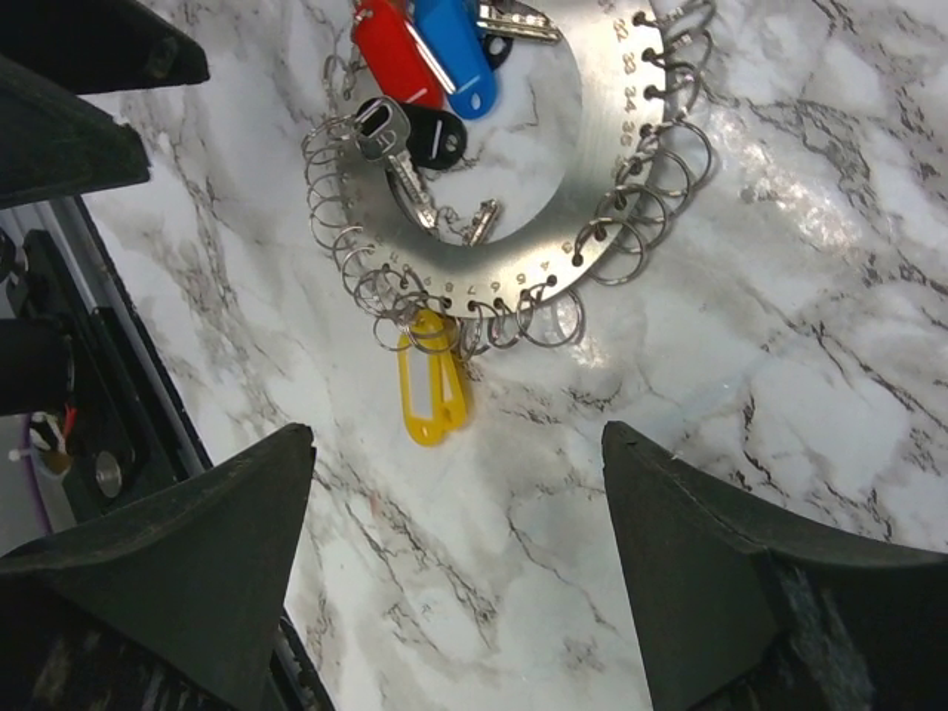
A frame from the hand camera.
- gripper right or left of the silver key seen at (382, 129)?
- right
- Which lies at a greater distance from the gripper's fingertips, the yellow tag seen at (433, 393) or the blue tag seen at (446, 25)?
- the blue tag
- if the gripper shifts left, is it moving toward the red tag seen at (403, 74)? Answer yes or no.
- yes
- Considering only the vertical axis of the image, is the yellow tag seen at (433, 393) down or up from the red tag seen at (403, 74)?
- down
